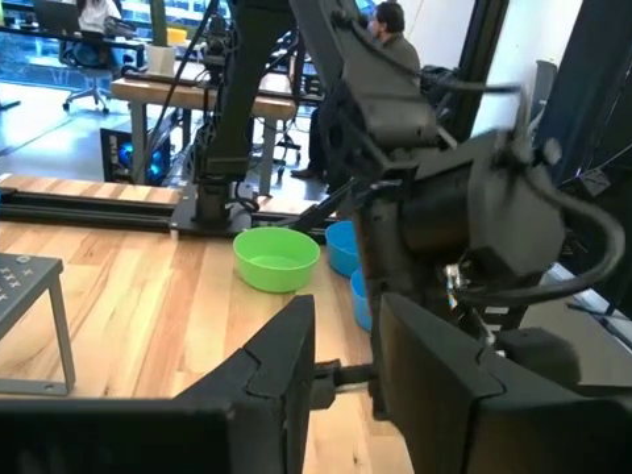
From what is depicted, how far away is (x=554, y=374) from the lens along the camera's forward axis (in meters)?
0.258

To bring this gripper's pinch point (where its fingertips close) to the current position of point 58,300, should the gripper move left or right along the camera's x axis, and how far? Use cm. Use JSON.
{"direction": "left", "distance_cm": 21.7}

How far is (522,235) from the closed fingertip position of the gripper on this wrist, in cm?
15.2

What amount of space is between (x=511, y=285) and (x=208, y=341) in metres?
0.342

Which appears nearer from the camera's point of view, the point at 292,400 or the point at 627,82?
the point at 292,400

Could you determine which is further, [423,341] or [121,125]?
[121,125]

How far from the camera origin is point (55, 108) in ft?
13.218

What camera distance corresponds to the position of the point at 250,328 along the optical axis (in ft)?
1.625

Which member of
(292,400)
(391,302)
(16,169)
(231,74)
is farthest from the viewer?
(16,169)

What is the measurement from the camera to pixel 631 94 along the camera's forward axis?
1.980 m

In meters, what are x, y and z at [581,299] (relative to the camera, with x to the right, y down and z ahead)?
(1.376, 0.325, 2.204)

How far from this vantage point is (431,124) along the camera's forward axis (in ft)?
0.950

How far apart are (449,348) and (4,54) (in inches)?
194.30

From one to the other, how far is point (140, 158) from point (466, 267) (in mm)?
2018

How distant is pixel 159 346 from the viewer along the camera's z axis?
44.9cm

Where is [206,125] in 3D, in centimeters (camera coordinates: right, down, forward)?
(-15.9, -16.0, 61.5)

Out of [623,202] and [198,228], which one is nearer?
[198,228]

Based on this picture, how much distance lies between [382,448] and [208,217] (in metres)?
0.440

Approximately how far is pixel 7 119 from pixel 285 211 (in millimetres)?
4122

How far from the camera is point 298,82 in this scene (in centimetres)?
199.3

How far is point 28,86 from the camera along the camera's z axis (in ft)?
12.907

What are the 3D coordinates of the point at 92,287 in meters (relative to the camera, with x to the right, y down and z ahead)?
(-0.277, 0.063, 0.523)

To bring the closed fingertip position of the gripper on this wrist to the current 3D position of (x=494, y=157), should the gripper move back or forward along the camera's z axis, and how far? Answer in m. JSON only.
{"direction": "forward", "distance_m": 0.114}

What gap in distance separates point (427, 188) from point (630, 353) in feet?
7.128

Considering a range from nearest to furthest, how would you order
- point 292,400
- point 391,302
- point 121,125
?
point 292,400
point 391,302
point 121,125

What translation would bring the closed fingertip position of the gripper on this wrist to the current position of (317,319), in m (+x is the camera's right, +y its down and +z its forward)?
(-0.007, 0.082, 0.420)

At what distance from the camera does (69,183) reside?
77.8cm
